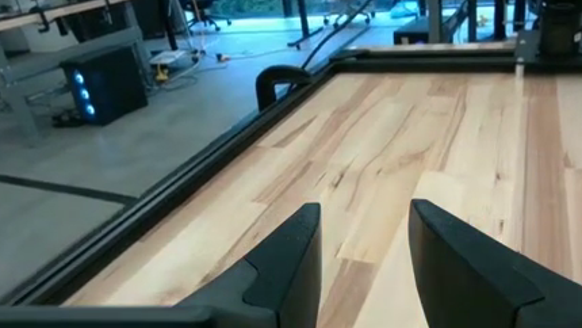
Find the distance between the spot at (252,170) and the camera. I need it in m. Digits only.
0.515

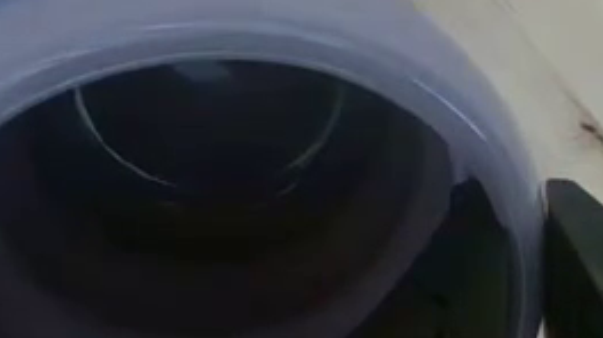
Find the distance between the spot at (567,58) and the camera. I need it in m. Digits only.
0.216

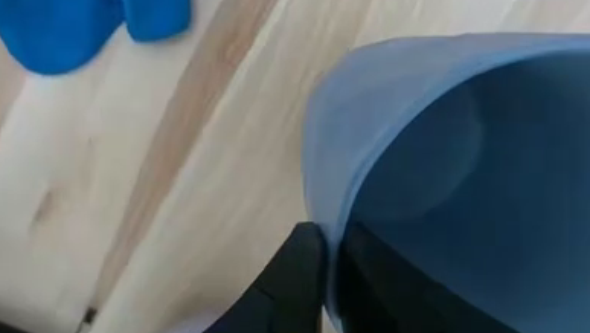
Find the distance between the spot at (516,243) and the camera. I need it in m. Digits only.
0.162

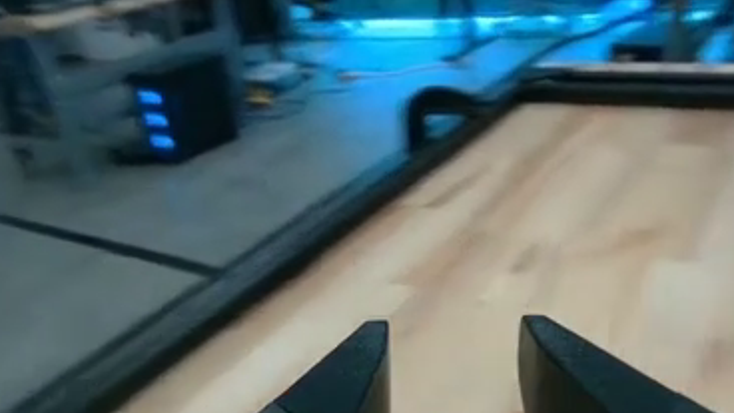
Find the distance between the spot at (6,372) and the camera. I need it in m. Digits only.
1.858

